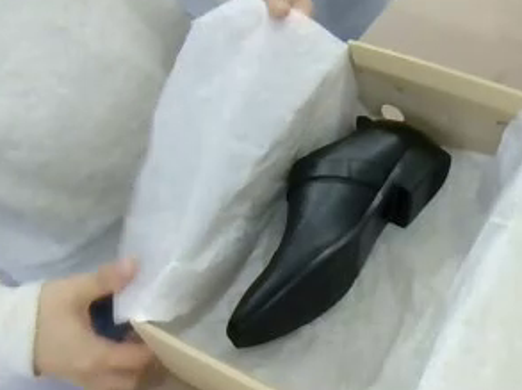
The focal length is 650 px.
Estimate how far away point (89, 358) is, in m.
0.483
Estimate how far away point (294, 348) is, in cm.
56.3
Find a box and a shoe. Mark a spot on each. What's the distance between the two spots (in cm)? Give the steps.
Box: pixel (462, 111), depth ≈ 58.3 cm
Shoe: pixel (371, 178), depth ≈ 53.0 cm
Offset across the image ≈ 11.7 cm
Depth offset = 58.3 - 53.0 = 5.3 cm
Distance = √(offset across the image² + depth offset²) = √(11.7² + 5.3²) = 12.8 cm
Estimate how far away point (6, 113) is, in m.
0.502
